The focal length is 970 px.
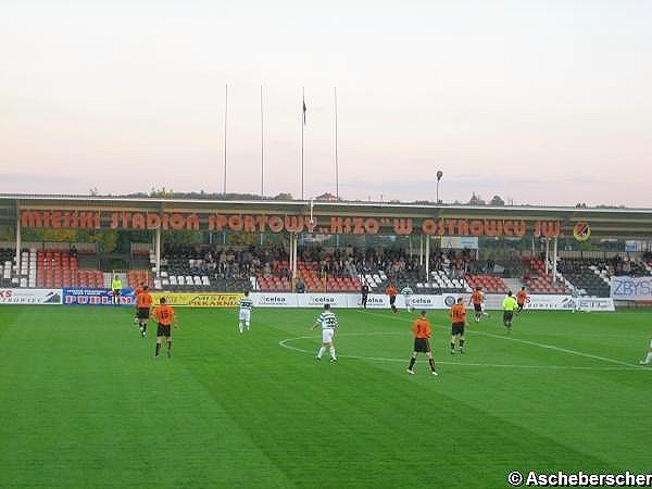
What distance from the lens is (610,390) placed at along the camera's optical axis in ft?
81.6

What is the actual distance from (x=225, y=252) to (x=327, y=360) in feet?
133

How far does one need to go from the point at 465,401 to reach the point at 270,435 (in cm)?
625

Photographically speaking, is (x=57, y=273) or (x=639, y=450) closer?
(x=639, y=450)

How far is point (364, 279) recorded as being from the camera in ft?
218

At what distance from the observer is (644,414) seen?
21234 mm

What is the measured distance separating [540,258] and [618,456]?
60.5 metres

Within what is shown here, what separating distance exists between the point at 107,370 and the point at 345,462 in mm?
12299

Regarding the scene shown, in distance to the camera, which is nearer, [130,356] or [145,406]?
[145,406]

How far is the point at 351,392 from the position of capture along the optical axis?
2320 cm

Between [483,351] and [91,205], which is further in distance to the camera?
[91,205]

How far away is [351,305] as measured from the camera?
201 ft

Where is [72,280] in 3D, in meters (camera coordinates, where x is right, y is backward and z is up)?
(-16.28, -62.00, -2.34)

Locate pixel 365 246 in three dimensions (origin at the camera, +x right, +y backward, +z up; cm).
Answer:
(319, -7762, -13)

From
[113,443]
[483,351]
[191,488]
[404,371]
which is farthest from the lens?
[483,351]

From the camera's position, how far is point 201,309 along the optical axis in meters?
57.0

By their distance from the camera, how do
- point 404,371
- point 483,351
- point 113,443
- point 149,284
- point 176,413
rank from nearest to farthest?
point 113,443 < point 176,413 < point 404,371 < point 483,351 < point 149,284

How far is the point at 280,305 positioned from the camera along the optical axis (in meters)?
60.5

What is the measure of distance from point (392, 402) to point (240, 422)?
426cm

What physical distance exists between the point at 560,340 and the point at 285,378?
699 inches

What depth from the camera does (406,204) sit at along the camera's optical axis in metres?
65.9

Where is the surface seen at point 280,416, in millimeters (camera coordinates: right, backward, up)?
(-922, -19750, -3521)

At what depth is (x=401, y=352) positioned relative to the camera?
33.2 m
